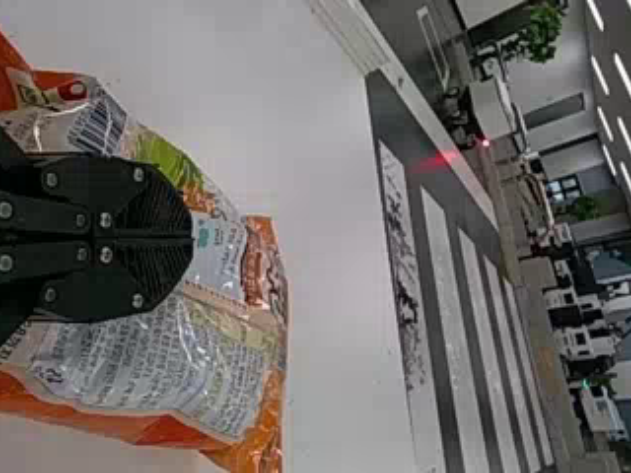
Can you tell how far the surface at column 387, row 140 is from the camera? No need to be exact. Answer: Approximately 3.11 m
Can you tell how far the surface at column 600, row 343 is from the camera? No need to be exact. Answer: Approximately 8.22 m
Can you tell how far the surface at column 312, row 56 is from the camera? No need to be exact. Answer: Approximately 0.53 m
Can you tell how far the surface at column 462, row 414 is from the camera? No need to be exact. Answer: Approximately 2.86 m
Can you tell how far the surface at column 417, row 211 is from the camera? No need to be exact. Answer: Approximately 3.22 m
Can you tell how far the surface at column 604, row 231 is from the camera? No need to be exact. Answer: Approximately 11.74 m
